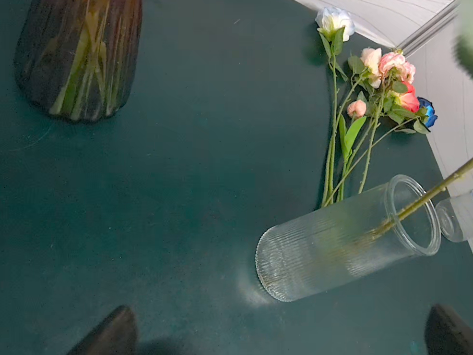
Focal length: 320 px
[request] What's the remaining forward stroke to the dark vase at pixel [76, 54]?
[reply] Around 216 mm
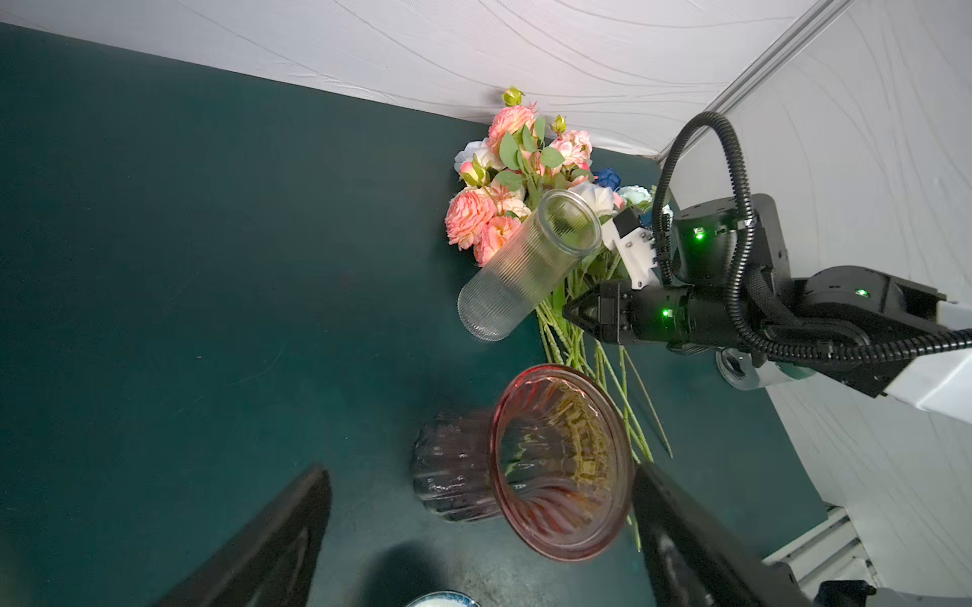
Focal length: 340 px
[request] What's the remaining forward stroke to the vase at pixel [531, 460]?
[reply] Around 95 mm
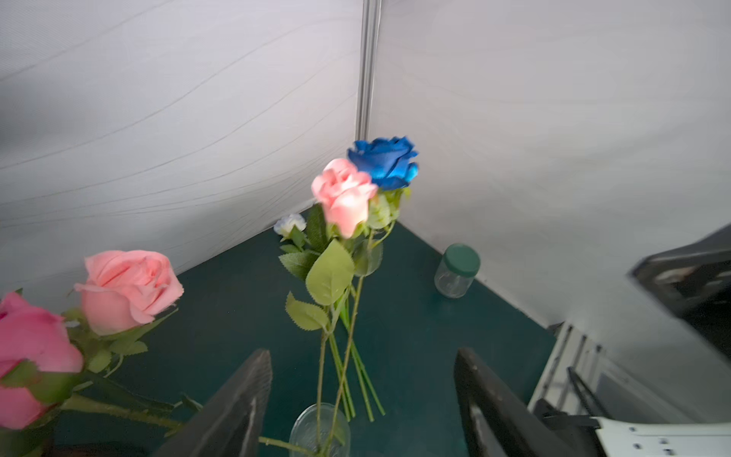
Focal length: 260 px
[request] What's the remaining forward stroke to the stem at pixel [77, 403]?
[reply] Around 29 mm
